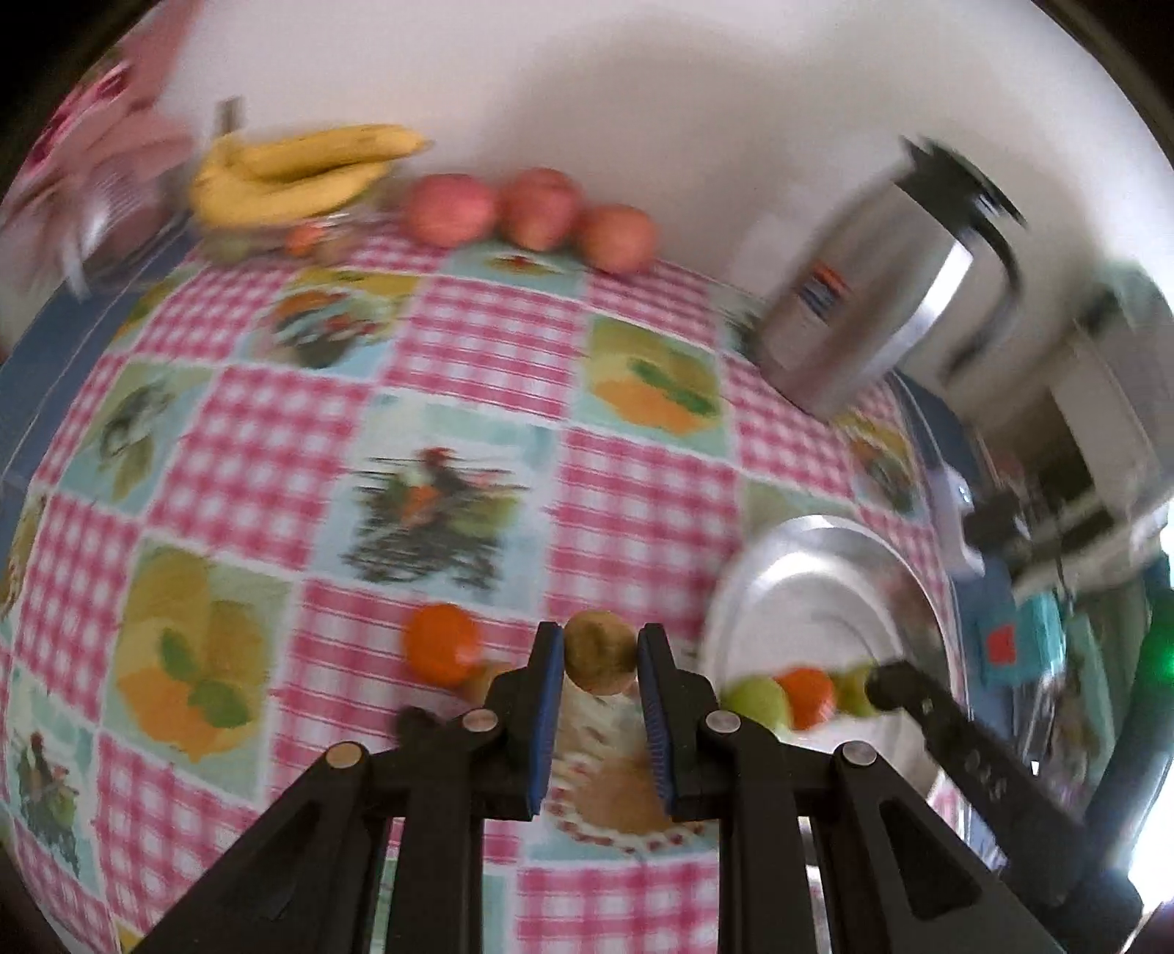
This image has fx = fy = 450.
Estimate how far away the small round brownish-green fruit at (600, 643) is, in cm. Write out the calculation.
True size ≈ 2.5 cm
Opposite edges: (600, 611), (600, 695)
Size in pixels = 695 − 611 = 84 px
Depth = focal length × true size / size in pixels = 450 × 2.5 / 84 = 13.4 cm
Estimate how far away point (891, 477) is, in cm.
36.8
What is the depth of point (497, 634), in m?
0.212
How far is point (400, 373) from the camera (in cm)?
25.7
